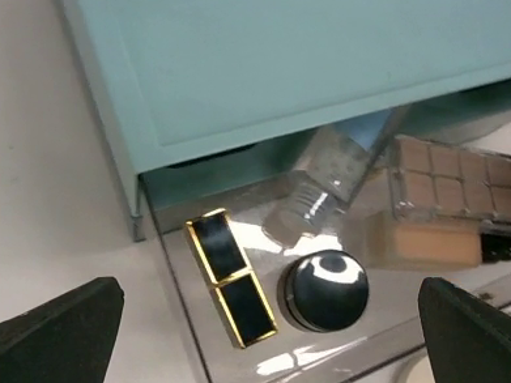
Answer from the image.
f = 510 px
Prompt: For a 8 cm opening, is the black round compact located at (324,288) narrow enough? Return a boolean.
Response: True

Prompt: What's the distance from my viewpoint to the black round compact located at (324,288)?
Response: About 27.8 cm.

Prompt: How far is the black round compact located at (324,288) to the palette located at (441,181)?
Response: approx 9.6 cm

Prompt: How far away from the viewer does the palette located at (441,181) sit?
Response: I'd estimate 30.3 cm.

